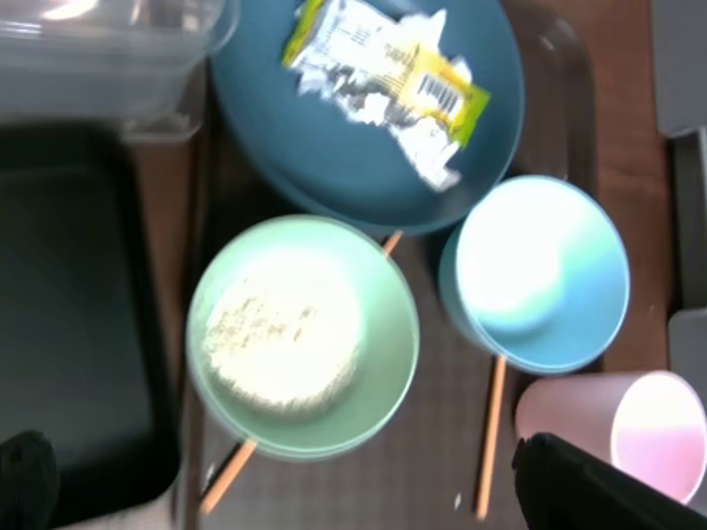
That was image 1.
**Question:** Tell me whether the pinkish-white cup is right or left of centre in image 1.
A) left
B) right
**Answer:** B

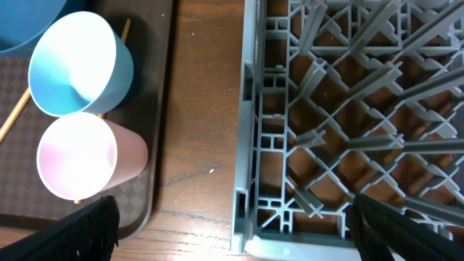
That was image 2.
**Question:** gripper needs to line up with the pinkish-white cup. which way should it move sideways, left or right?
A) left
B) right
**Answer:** A

